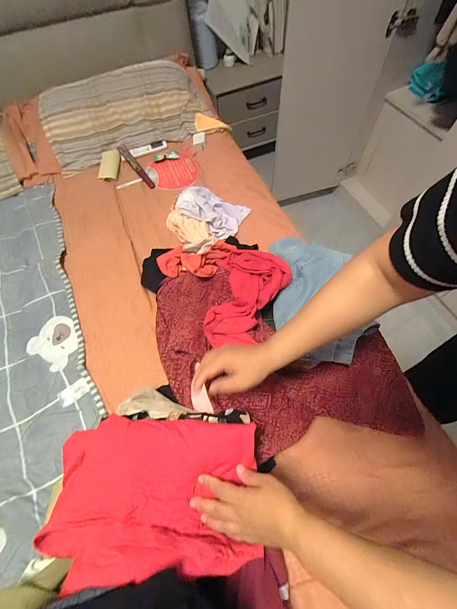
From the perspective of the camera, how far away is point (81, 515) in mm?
374

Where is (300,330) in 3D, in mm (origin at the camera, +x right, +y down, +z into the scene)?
(101, 36, 366)

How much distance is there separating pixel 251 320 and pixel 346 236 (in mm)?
1222

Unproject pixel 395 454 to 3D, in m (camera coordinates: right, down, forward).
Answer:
(0.354, 0.318, 0.549)

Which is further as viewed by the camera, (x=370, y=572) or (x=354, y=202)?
(x=354, y=202)

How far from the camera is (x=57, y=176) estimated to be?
1.072m

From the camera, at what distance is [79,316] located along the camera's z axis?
0.754 m

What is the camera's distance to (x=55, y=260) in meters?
0.841

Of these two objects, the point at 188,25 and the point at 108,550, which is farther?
the point at 188,25

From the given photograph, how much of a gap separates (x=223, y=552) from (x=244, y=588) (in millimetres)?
152

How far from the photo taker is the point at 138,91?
1.120m

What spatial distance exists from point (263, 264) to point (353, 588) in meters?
0.543

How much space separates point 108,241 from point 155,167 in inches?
15.96

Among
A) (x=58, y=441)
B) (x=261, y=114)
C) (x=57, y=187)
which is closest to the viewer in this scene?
(x=58, y=441)

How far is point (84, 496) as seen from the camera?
38.8 cm

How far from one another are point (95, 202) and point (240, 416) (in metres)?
0.960

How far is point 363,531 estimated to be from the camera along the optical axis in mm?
497

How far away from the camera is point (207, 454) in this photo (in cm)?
39.0

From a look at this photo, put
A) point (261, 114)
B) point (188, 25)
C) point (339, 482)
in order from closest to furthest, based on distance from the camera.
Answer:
1. point (339, 482)
2. point (188, 25)
3. point (261, 114)

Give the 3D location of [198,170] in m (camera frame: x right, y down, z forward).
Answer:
(-0.121, -0.540, 1.041)

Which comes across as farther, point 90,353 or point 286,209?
point 286,209

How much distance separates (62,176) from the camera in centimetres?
107.7

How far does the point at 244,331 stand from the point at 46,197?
3.241ft
